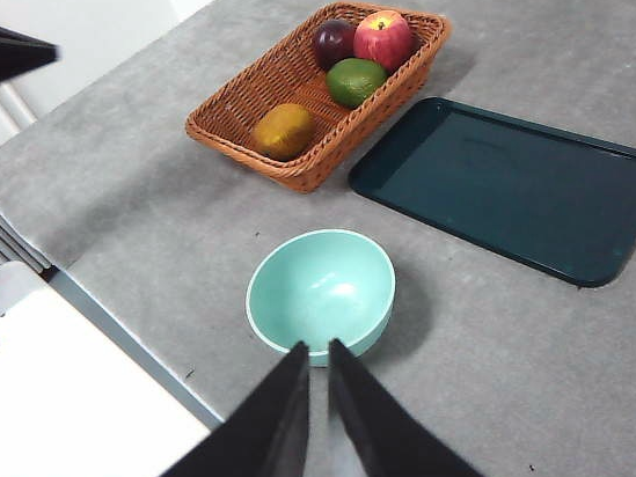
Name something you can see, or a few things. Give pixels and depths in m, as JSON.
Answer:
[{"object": "flat dark green tray", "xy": [510, 188], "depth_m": 0.495}, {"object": "mint-green bowl", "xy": [321, 292], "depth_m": 0.452}, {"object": "desk", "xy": [145, 221], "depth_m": 0.592}]

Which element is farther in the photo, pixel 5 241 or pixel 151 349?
pixel 5 241

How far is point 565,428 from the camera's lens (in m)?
0.356

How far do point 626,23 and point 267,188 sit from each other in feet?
1.533

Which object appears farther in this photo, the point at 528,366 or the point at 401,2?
the point at 401,2

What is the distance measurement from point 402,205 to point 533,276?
0.452ft

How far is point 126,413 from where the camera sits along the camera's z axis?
0.444 meters

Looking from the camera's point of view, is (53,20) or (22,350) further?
(53,20)

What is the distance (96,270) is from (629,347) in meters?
0.496

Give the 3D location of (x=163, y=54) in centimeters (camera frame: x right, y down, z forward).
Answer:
(-24.9, -29.8, 84.5)

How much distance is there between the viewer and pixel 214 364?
451mm

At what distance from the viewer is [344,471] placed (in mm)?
101

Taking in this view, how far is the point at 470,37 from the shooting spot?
674 mm

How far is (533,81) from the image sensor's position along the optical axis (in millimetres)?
591

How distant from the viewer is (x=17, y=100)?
1.371 metres

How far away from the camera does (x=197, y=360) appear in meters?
0.457

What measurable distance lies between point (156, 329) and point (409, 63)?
37.8 cm

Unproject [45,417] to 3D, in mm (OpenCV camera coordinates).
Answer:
(-237, 156, 458)
